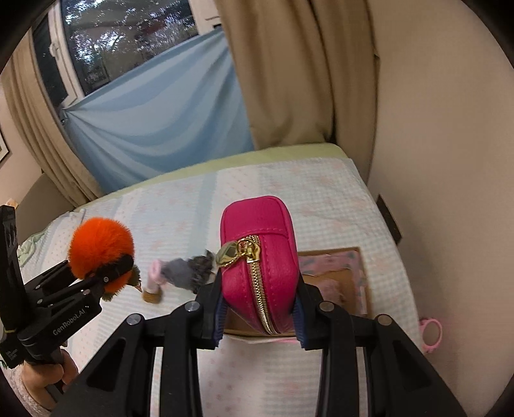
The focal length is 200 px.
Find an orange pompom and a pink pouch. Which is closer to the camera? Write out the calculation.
Orange pompom: pixel (100, 241), depth: about 13.6 cm
Pink pouch: pixel (257, 257), depth: about 8.9 cm
Compare the depths: 8.9 < 13.6
Closer to the camera: pink pouch
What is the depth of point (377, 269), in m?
0.390
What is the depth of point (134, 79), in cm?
64.3
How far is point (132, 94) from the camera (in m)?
0.699
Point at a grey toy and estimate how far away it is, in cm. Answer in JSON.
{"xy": [188, 274], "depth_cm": 45.0}
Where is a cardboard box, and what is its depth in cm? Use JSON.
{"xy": [352, 281], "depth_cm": 38.2}
